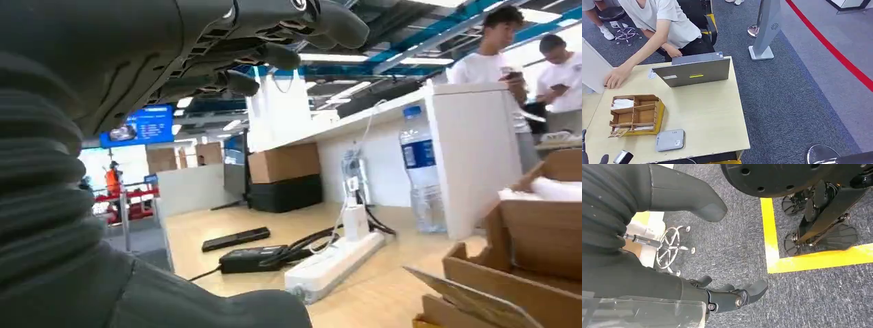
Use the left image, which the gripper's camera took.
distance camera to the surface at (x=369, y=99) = 69.2 centimeters
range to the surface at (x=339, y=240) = 47.4 centimeters
